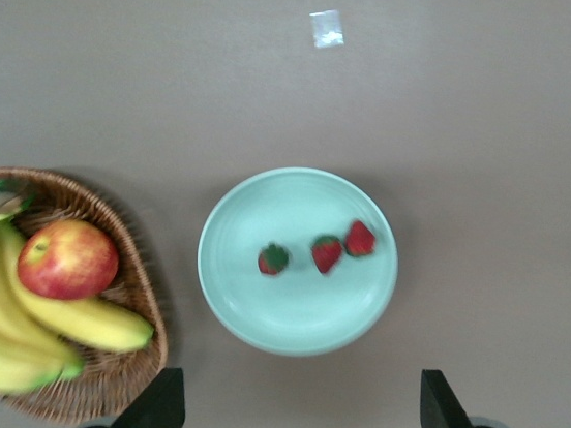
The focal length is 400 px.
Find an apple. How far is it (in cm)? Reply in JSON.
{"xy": [68, 260], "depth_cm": 33.7}
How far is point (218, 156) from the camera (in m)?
0.39
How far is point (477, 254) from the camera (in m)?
0.43
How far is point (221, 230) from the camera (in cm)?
39.7
